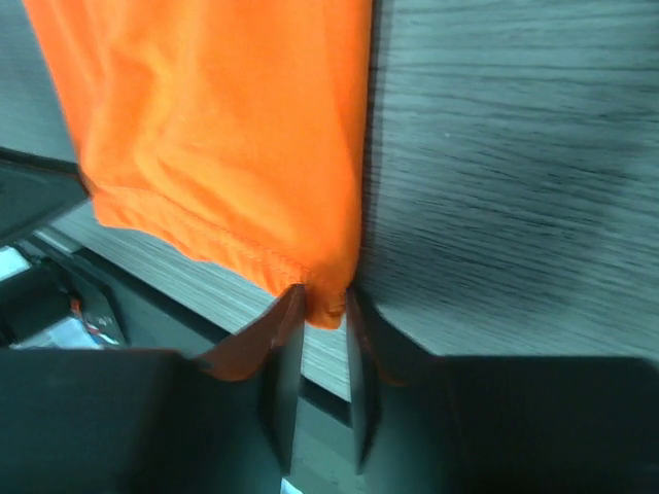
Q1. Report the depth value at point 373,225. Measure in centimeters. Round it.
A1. roughly 13 centimeters

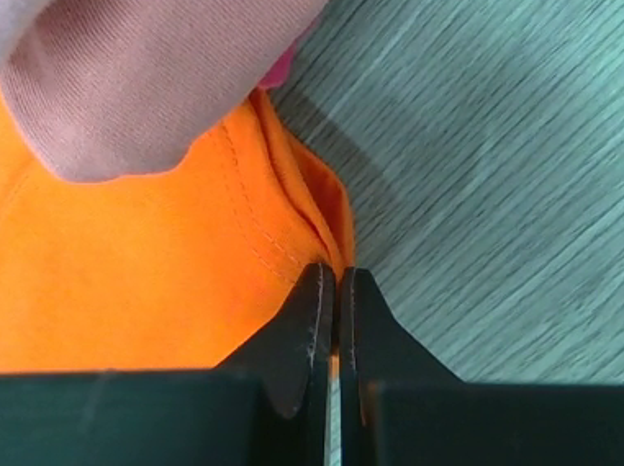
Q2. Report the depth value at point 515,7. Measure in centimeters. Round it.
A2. roughly 15 centimeters

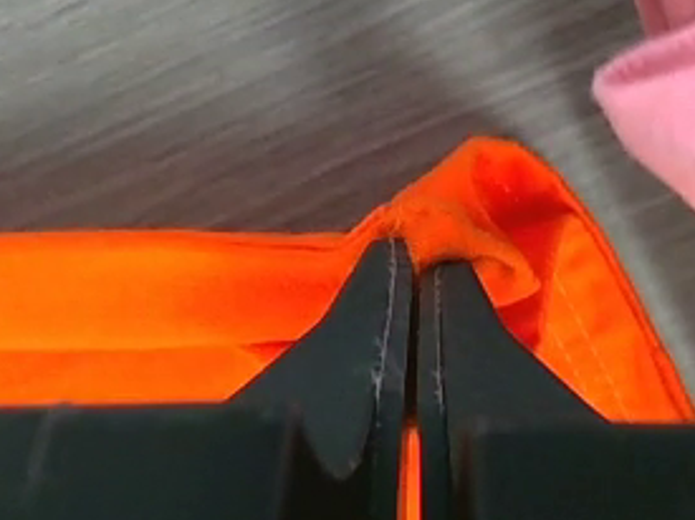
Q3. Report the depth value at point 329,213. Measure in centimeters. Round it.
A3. roughly 21 centimeters

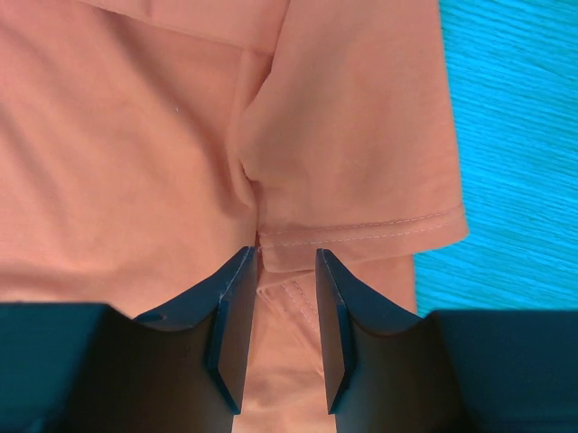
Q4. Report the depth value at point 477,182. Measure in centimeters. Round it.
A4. roughly 18 centimeters

